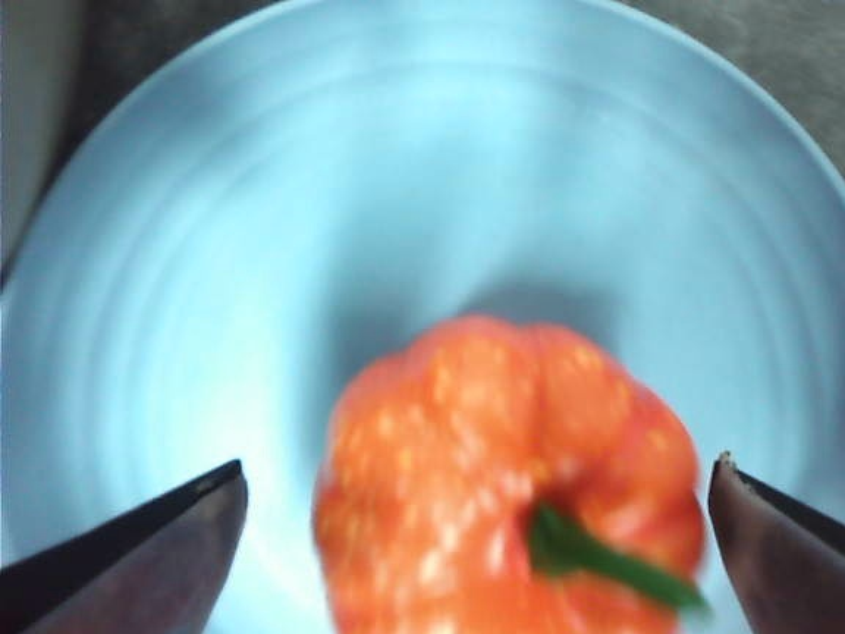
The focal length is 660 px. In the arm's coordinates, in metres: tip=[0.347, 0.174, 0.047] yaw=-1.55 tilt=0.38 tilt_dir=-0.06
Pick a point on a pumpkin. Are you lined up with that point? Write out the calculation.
Pumpkin: pixel (505, 499)
Going straight down, the gripper lands at: (480, 478)
Offset right in the image ~ 0.003 m
Offset up in the image ~ 0.000 m
Image right, in the arm's axes = (cos(yaw), sin(yaw)) = (cos(-1.55), sin(-1.55)) = (0.021, -1.000)
Image up, in the arm's axes = (-sin(yaw), cos(yaw)) = (1.000, 0.021)
Move = offset right * image right + offset up * image up = 0.003 * (0.021, -1.000) + 0.000 * (1.000, 0.021) = (0.000, -0.003) m
Goal = tip + move = (0.347, 0.174) + (0.000, -0.003) = (0.347, 0.171) m
Distance to move = sqrt(0.000**2 + (-0.003)**2) = 0.003 m
Lined up (within 0.02 m)? 0.003 < 0.02, so yes
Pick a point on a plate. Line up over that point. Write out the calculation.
Plate: pixel (439, 176)
Going straight down, the gripper lands at: (480, 478)
Offset right in the image ~ -0.011 m
Offset up in the image ~ 0.069 m
Image right, in the arm's axes = (cos(yaw), sin(yaw)) = (cos(-1.55), sin(-1.55)) = (0.021, -1.000)
Image up, in the arm's axes = (-sin(yaw), cos(yaw)) = (1.000, 0.021)
Move = offset right * image right + offset up * image up = -0.011 * (0.021, -1.000) + 0.069 * (1.000, 0.021) = (0.069, 0.012) m
Goal = tip + move = (0.347, 0.174) + (0.069, 0.012) = (0.416, 0.186) m
Distance to move = sqrt(0.069**2 + 0.012**2) = 0.070 m
Lined up before moving (within 0.02 m)? 0.070 >= 0.02, so no
